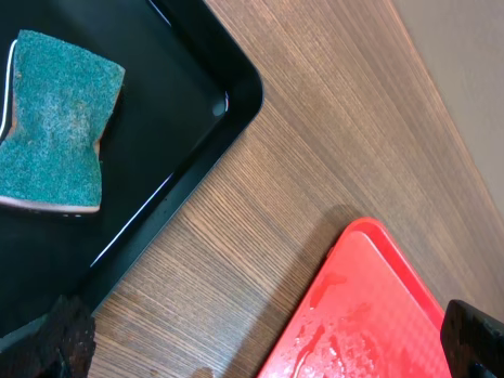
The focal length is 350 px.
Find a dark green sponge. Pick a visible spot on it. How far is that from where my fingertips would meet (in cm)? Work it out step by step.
Where the fingertips would meet: pixel (264, 320), depth ≈ 9.5 cm
Dark green sponge: pixel (43, 174), depth ≈ 18.6 cm
Ahead = object depth - fingertip depth = 18.6 - 9.5 = 9.1 cm
Right of the fingertips ≈ -11.9 cm
Down from the fingertips ≈ -4.5 cm
Straight-line distance = √(ahead² + right² + down²) = √(9.1² + (-11.9)² + (-4.5)²) = 15.6 cm
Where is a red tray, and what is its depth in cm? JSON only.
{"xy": [359, 341], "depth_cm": 37.4}
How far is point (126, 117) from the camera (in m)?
0.238
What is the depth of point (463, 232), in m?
0.517
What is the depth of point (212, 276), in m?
0.277
